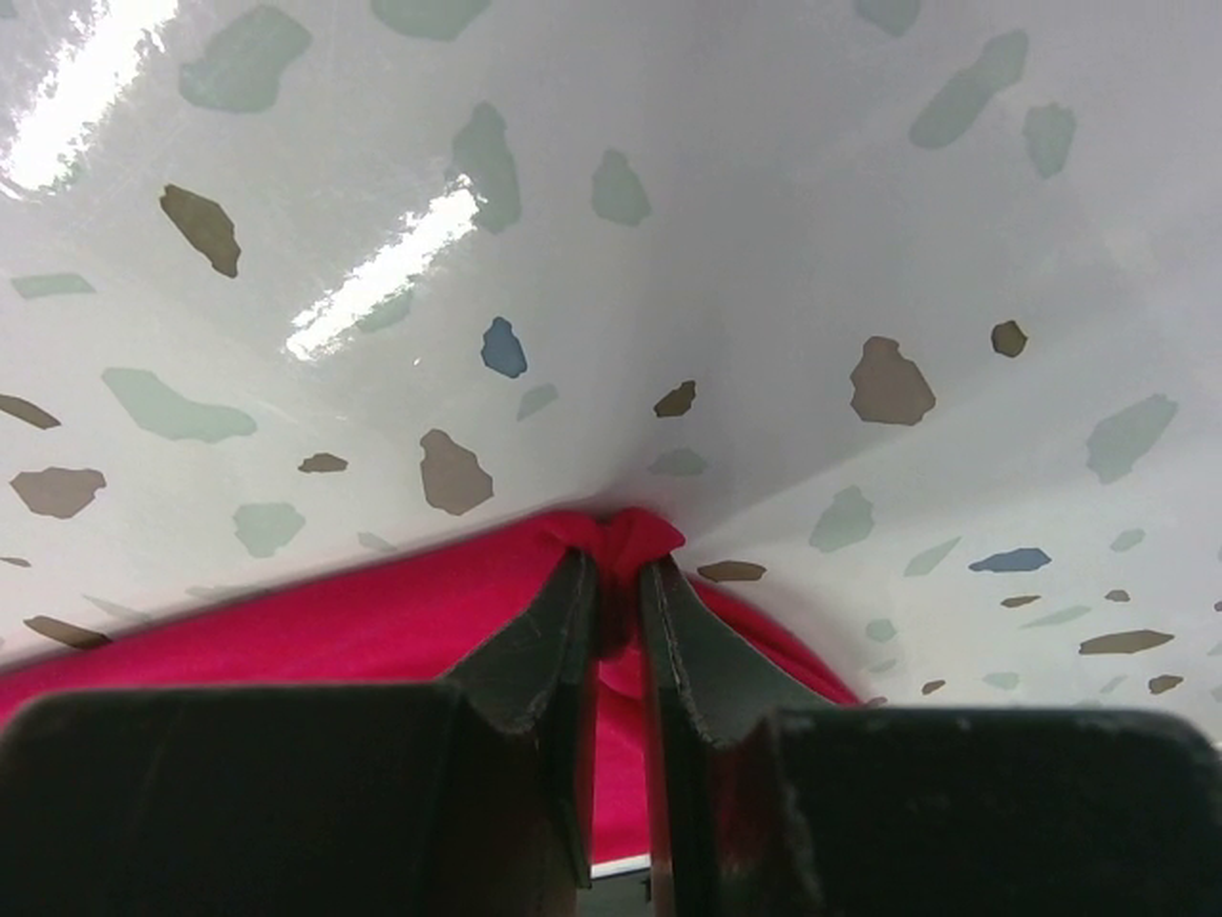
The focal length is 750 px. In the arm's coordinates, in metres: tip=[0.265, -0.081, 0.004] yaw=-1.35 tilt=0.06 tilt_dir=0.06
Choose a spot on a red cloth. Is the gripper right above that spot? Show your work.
Red cloth: at (401, 619)
Where the gripper would land: (619, 560)
Error right in the image ≈ -0.046 m
Error up in the image ≈ -0.015 m
Image right, in the arm's axes = (cos(yaw), sin(yaw)) = (cos(-1.35), sin(-1.35)) = (0.219, -0.976)
Image up, in the arm's axes = (-sin(yaw), cos(yaw)) = (0.976, 0.219)
Move = error right * image right + error up * image up = -0.046 * (0.219, -0.976) + (-0.015) * (0.976, 0.219) = (-0.025, 0.042) m
Goal = tip + move = (0.265, -0.081) + (-0.025, 0.042) = (0.240, -0.039) m
Distance to move = sqrt((-0.025)^2 + 0.042^2) = 0.049 m
Lined up (within 0.02 m)? 0.049 >= 0.02, so no
